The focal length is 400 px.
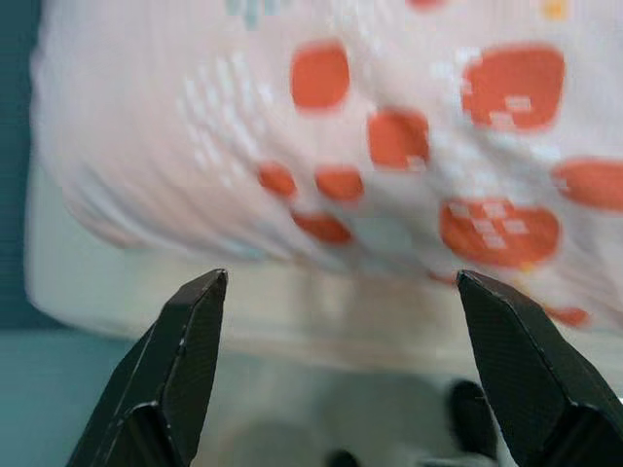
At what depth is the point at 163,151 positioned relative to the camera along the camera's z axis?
24.8cm

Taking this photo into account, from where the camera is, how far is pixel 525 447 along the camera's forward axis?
7.8 centimetres

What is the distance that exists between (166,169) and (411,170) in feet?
0.52

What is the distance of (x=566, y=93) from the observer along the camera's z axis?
139mm

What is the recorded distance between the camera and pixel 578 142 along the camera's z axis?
13.9 centimetres

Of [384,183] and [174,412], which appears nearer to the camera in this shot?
[174,412]

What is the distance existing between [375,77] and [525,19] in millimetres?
59

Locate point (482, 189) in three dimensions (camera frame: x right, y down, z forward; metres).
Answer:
(0.069, -0.016, 0.160)

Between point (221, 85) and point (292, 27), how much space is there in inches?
1.96

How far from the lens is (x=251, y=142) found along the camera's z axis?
0.21m

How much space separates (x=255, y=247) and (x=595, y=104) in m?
0.19

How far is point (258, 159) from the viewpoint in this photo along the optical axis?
0.692 ft

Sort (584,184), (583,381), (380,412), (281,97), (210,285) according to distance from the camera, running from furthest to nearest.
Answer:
(380,412)
(281,97)
(584,184)
(210,285)
(583,381)

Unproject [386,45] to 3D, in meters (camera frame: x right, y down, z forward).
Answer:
(0.032, -0.079, 0.169)

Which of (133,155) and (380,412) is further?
(380,412)

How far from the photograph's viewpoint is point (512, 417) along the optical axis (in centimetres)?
8.3

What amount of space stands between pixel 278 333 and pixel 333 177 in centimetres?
22.8

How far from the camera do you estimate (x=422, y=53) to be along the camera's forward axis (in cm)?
16.1

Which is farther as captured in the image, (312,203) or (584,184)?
(312,203)

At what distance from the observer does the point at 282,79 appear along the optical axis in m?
0.20

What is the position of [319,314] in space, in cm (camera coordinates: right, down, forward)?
(0.7, 7.6, 35.1)

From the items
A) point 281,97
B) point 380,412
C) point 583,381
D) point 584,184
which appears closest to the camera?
point 583,381

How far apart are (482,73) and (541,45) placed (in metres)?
0.02
